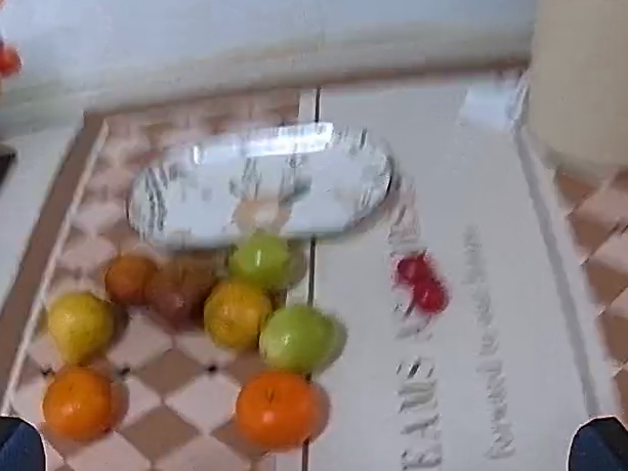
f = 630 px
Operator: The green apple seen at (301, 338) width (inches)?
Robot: 2.2 inches
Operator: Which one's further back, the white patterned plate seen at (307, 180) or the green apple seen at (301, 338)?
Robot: The white patterned plate
